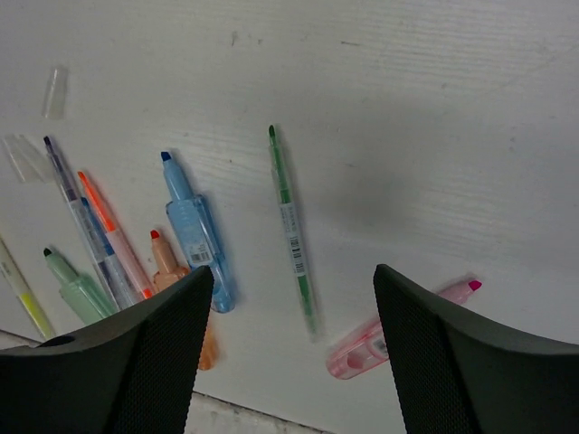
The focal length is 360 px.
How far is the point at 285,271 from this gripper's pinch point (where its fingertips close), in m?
0.088

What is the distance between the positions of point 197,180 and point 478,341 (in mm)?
189

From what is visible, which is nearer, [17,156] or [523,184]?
[523,184]

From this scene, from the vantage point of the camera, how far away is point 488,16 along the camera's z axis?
0.165m

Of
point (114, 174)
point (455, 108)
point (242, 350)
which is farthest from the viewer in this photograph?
point (242, 350)

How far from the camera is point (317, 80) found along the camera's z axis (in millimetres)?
191

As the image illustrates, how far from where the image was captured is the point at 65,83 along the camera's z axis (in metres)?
0.223

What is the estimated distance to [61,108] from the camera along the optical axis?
230 millimetres

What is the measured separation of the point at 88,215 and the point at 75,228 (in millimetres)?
21

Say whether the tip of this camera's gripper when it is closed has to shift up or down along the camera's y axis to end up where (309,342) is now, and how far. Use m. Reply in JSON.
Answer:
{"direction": "down", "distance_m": 0.066}

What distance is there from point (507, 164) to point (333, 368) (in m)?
0.169

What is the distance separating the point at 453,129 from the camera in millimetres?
185

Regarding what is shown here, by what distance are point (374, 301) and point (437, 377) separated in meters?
0.148

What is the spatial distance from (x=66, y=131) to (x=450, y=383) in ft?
0.866

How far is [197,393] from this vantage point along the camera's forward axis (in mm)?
294

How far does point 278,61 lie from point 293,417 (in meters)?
0.257

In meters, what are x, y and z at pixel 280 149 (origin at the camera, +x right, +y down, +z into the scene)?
(-0.010, -0.043, 0.208)

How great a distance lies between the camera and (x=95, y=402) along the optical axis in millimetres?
63

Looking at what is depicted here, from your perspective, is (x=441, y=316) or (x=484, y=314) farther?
(x=484, y=314)

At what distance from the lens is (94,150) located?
236 millimetres

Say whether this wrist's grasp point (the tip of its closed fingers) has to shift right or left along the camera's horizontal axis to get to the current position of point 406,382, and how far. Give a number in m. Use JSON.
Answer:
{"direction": "right", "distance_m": 0.034}

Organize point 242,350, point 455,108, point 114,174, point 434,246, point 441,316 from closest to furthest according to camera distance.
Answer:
point 441,316 < point 455,108 < point 434,246 < point 114,174 < point 242,350

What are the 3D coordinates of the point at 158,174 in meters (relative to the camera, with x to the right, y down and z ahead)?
(-0.090, -0.032, 0.231)

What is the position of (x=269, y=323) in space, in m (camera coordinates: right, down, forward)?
(-0.019, 0.071, 0.252)

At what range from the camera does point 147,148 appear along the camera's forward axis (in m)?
0.226

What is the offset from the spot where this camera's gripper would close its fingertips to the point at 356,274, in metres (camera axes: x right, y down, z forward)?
(0.039, 0.015, 0.076)
